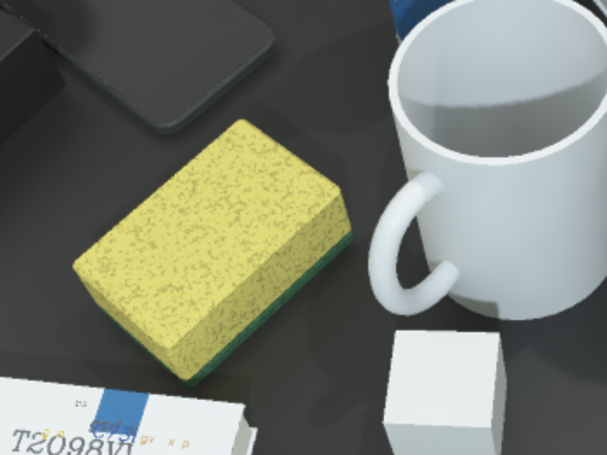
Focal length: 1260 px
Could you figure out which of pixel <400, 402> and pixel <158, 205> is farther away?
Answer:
pixel <158, 205>
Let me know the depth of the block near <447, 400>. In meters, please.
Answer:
0.446
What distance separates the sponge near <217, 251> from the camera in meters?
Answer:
0.509
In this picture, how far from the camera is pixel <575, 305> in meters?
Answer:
0.502
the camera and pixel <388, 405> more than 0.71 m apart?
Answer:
no
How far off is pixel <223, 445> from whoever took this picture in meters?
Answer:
0.474
